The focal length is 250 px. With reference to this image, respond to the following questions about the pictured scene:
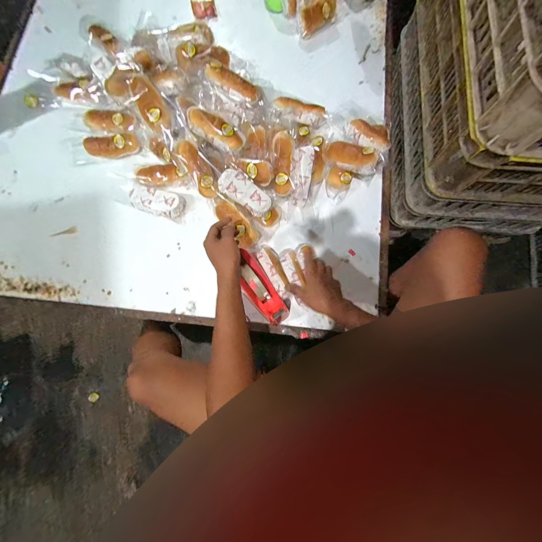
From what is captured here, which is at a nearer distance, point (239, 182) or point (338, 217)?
point (239, 182)

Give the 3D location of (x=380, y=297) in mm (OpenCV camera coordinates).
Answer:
(286, 70, 657)

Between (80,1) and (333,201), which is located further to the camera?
(80,1)

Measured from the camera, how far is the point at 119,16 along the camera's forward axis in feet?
2.79

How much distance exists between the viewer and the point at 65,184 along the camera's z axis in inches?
27.87

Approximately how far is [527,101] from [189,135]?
0.63 m

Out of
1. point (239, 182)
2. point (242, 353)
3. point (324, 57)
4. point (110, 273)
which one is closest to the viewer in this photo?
point (242, 353)

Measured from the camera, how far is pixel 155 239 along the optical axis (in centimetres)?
68.6

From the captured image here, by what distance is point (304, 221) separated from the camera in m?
0.69

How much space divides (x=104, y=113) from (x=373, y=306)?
0.92 metres

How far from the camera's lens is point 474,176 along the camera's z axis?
1.544 ft

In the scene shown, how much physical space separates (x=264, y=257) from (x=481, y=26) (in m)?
0.58

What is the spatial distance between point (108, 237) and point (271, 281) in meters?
0.47

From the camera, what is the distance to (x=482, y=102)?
41.9 cm

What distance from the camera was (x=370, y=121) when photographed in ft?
2.25

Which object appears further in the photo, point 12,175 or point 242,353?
point 12,175

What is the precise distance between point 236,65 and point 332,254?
24.66 inches

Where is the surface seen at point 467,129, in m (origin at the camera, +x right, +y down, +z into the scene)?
(0.336, -0.242, 0.428)

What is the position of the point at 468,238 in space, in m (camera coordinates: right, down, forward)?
(0.394, -0.065, 0.501)

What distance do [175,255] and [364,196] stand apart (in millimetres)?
550

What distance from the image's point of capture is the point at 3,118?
2.461ft

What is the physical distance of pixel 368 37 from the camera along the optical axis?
0.81 meters

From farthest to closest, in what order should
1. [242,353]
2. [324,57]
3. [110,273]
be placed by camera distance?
[324,57] → [110,273] → [242,353]
